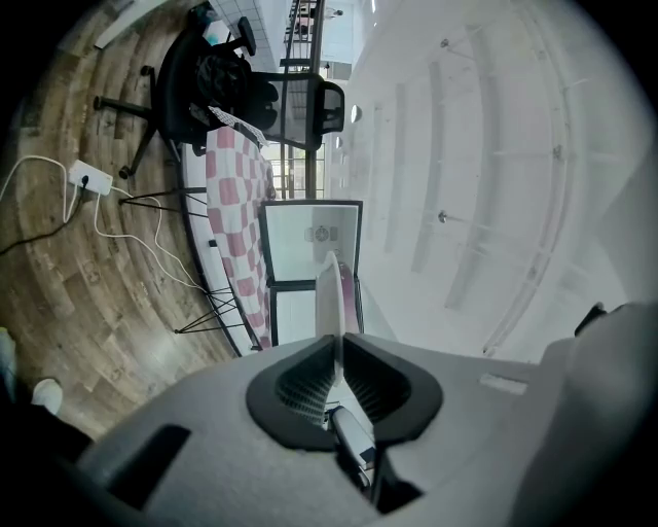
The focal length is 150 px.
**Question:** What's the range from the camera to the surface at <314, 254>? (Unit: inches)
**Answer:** 40.4 inches

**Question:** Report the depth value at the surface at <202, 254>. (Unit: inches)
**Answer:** 43.4 inches

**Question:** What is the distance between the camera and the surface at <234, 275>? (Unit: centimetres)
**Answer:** 55.0 centimetres

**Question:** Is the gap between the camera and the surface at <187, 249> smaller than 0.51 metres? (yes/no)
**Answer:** no

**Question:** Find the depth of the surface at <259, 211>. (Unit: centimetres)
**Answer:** 71.1 centimetres

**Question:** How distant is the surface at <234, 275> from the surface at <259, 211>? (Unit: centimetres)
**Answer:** 34.5 centimetres

